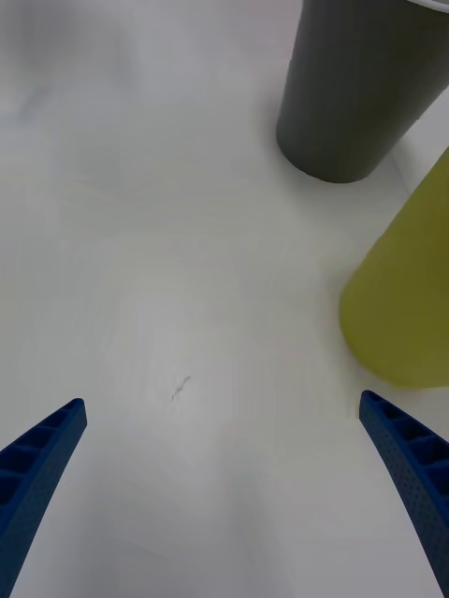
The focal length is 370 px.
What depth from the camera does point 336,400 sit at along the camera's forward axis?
1.246 feet

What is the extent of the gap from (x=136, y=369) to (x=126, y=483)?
0.326 feet

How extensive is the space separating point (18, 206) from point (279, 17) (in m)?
0.557

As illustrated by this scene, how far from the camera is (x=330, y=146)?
44.8 centimetres

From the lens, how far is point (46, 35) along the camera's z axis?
20.18 inches

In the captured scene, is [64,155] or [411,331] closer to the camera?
[411,331]

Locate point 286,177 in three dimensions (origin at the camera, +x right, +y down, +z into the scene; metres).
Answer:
(0.088, -0.167, 0.491)

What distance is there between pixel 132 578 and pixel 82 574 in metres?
0.039

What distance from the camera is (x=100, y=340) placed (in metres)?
0.357

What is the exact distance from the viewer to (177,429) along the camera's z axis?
33.9 centimetres

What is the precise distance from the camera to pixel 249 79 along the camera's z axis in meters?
0.556

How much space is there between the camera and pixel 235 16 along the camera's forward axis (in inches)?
24.15

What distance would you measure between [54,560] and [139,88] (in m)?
0.547

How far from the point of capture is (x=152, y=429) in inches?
13.16

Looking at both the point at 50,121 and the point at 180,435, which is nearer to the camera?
the point at 180,435

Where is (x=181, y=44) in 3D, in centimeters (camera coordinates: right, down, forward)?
(-6.0, -39.9, 56.2)
